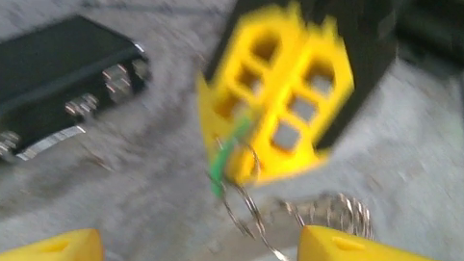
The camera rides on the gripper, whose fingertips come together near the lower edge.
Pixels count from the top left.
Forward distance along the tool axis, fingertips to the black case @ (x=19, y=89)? About 31.1 centimetres
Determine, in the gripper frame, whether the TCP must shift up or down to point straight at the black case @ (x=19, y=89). Down
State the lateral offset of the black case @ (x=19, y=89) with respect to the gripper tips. 19.5 centimetres left
